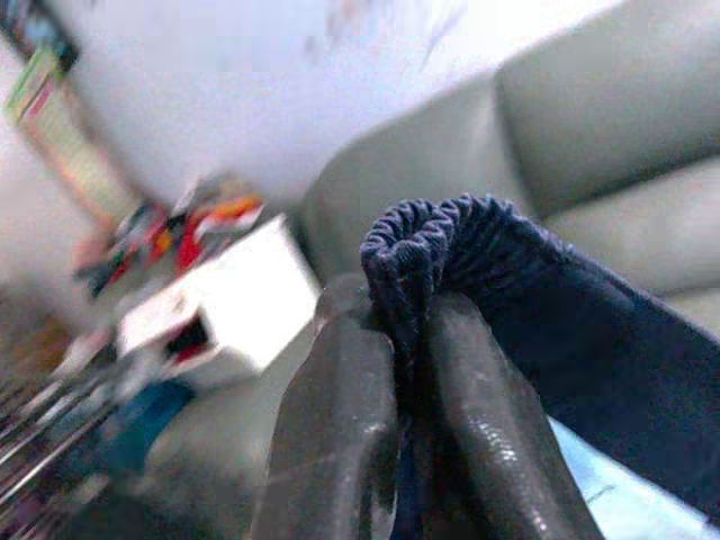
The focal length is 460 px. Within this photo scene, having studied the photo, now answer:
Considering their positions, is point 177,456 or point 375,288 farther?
point 177,456

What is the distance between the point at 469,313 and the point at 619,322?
0.153 feet

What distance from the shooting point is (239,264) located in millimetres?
1074

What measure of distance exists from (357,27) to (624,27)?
0.587 meters

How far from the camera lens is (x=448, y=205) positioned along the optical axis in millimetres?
87

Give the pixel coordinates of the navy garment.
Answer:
(449,242)

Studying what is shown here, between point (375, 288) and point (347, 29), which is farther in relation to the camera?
point (347, 29)

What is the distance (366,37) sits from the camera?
1119mm

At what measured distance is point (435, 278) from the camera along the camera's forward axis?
73 millimetres

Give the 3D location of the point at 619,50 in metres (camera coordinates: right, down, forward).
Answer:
(0.492, -0.421, 0.870)

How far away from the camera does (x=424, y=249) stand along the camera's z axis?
2.79 inches

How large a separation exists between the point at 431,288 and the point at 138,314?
3.767ft

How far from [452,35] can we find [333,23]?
30.2 centimetres

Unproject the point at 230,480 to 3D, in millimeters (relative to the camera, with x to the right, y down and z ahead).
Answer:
(-262, 417, 894)

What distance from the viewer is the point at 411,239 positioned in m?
0.082

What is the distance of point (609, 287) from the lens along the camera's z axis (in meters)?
0.095

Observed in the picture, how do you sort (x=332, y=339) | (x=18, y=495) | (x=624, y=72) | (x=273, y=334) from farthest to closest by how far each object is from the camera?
(x=273, y=334)
(x=624, y=72)
(x=18, y=495)
(x=332, y=339)

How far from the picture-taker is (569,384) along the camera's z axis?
0.107 meters
